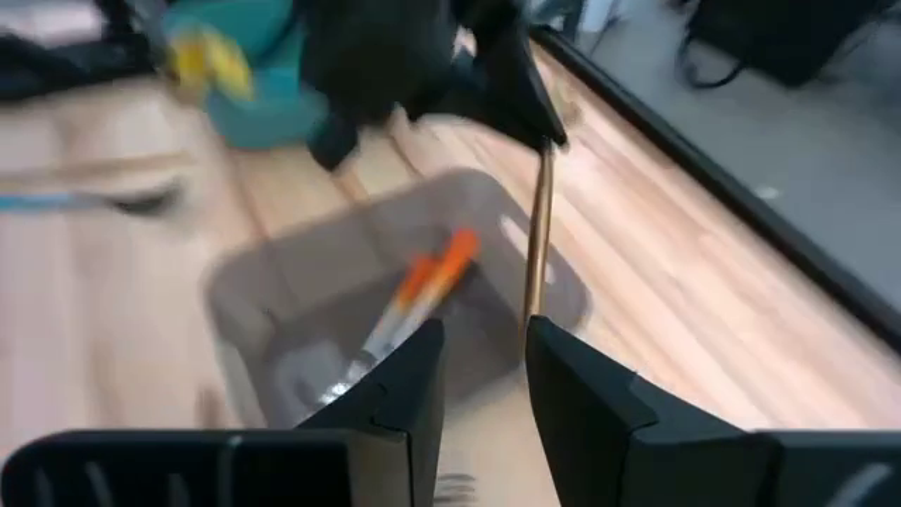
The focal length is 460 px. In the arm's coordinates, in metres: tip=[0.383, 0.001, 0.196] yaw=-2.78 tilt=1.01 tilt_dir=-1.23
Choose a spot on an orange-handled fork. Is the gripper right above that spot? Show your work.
Orange-handled fork: at (417, 283)
Spot straight below the gripper: (448, 496)
Gap right in the picture ≈ -0.026 m
Gap up in the picture ≈ 0.144 m
Picture right, in the arm's axes = (cos(yaw), sin(yaw)) = (cos(-2.78), sin(-2.78)) = (-0.935, -0.354)
Picture up, in the arm's axes = (-sin(yaw), cos(yaw)) = (0.354, -0.935)
Move = gap right * picture right + gap up * picture up = -0.026 * (-0.935, -0.354) + 0.144 * (0.354, -0.935) = (0.075, -0.125) m
Target = tip + move = (0.383, 0.001) + (0.075, -0.125) = (0.458, -0.124) m
Length of the move = sqrt(0.075^2 + (-0.125)^2) = 0.146 m
Lined up (within 0.02 m)? 0.146 >= 0.02, so no
